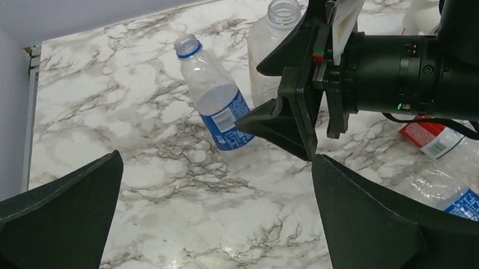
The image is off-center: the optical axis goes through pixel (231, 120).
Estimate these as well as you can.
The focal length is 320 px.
- The blue label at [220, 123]'s position minus the fingertip position, in camera axes x forward, y right, z down, units of inches: what is it?
= [10.6, -0.3, -0.5]
- Measured from the gripper fingertips, where does the bottle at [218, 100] sit? Use inches and the camera axes x forward, y right, z down, and give x, y, z.
= [9.7, -0.4, -1.7]
